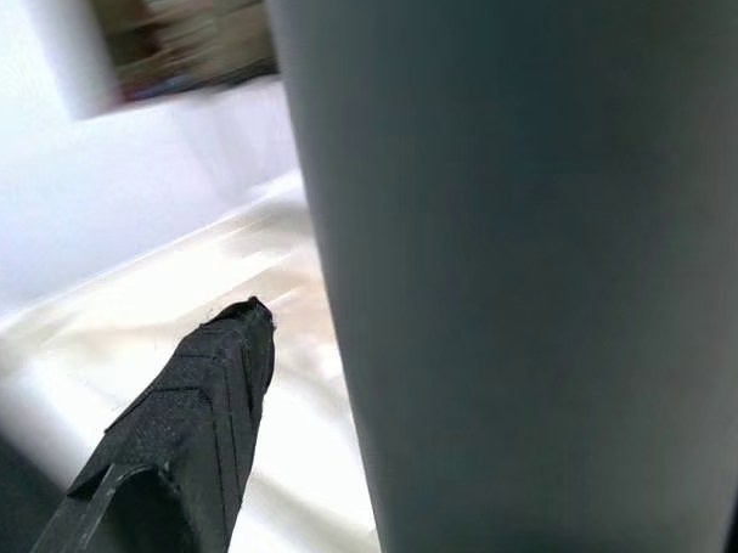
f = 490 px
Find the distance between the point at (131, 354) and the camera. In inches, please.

14.0 in.

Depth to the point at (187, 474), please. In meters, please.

0.062 m.

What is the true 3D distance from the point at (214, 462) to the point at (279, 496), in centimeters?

16.2 cm.

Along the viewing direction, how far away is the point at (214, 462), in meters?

0.069 m.

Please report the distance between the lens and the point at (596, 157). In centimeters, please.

4.5 cm.

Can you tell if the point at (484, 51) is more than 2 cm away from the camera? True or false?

True.

